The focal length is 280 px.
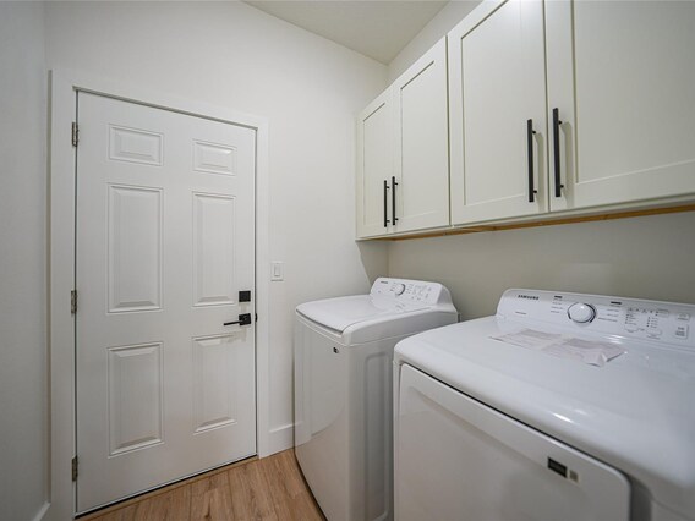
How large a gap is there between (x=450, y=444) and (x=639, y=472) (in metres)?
0.38

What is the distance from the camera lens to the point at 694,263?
0.82 metres

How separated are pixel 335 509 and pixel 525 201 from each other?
4.85 feet

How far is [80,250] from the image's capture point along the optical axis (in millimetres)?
1403

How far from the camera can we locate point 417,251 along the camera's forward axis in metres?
1.94

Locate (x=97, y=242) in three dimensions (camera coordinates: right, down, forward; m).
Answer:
(-1.20, -0.09, 1.43)

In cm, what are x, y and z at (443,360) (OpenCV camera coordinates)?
(27, 27, 75)

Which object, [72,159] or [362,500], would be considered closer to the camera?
[362,500]

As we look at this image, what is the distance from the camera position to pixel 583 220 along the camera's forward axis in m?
1.06

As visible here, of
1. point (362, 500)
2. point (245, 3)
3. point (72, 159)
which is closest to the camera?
point (362, 500)

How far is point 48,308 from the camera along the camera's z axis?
4.47 feet

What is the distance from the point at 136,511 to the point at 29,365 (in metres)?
0.85

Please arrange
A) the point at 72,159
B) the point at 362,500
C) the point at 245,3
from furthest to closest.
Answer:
the point at 245,3 > the point at 72,159 > the point at 362,500

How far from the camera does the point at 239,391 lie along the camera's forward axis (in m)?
1.71

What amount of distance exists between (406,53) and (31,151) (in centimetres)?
219

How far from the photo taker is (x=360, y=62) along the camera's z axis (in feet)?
6.95

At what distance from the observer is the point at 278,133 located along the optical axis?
1.84m

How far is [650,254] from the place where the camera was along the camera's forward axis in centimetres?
90

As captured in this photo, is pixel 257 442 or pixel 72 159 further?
pixel 257 442

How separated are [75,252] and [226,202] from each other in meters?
0.71

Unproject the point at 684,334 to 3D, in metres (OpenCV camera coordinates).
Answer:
(0.96, 0.21, 0.73)

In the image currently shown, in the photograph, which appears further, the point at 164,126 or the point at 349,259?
the point at 349,259

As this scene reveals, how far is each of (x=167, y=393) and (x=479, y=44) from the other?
224cm
